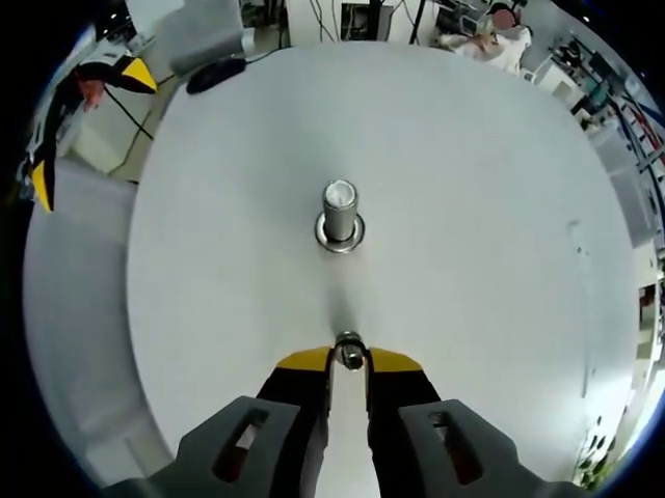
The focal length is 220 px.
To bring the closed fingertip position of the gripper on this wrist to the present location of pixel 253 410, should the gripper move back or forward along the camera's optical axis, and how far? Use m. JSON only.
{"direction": "back", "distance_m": 0.074}

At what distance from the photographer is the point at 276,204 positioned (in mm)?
181

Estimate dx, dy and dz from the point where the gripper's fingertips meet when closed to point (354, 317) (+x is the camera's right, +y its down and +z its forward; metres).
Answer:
(0.006, -0.014, 0.034)

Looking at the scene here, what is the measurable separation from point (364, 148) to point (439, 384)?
0.225 metres

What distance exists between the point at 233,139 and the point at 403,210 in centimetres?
19.8

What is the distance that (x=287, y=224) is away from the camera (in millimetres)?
177

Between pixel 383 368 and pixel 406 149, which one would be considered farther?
pixel 406 149

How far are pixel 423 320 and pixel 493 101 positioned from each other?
38.7 cm

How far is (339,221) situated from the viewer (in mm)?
126

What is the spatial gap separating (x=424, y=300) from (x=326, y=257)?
0.276 ft

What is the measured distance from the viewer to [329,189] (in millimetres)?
111

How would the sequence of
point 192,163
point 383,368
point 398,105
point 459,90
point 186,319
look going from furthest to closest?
1. point 459,90
2. point 398,105
3. point 192,163
4. point 186,319
5. point 383,368

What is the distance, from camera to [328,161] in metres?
0.193

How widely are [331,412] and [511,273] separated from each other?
0.676 feet

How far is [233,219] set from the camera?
6.98 inches

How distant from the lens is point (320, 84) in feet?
0.747

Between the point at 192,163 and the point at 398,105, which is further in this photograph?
the point at 398,105

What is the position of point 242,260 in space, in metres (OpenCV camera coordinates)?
(-0.081, 0.006, 0.168)

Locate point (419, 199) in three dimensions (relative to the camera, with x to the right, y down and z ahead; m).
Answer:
(0.070, -0.049, 0.185)

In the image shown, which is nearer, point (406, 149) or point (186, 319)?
point (186, 319)

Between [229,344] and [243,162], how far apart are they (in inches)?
6.76

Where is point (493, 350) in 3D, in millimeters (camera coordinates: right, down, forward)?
(138, 87, 152)

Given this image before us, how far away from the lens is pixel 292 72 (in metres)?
0.239

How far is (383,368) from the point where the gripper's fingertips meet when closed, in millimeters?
47

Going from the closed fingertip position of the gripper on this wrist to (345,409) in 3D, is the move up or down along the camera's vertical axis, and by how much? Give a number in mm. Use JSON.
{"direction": "down", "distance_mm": 59}

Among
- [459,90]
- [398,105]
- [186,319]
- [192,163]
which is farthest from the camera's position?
[459,90]

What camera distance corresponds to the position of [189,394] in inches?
5.34
